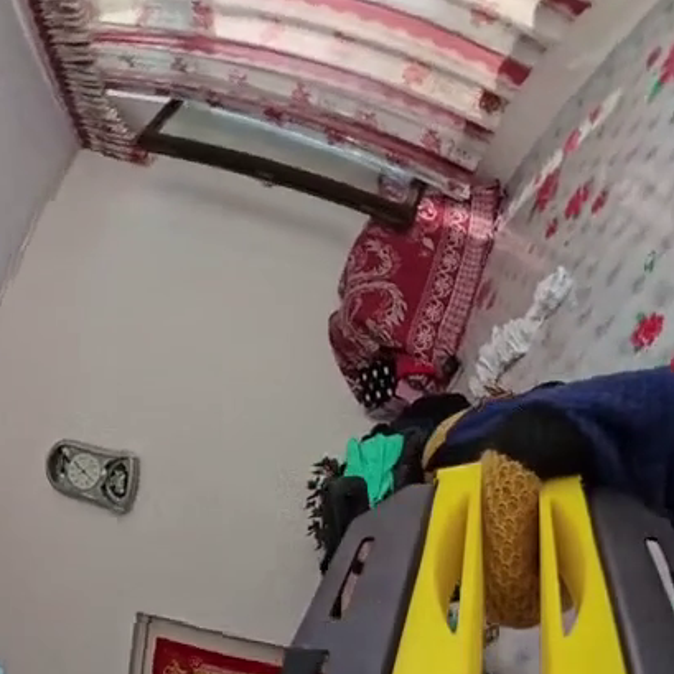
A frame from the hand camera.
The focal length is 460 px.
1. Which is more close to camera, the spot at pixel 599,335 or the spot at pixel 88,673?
The spot at pixel 599,335.
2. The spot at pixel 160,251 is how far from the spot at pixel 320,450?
138 centimetres.
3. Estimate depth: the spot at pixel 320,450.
235 centimetres.
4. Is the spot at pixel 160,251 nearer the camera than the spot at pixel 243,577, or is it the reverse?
The spot at pixel 243,577.
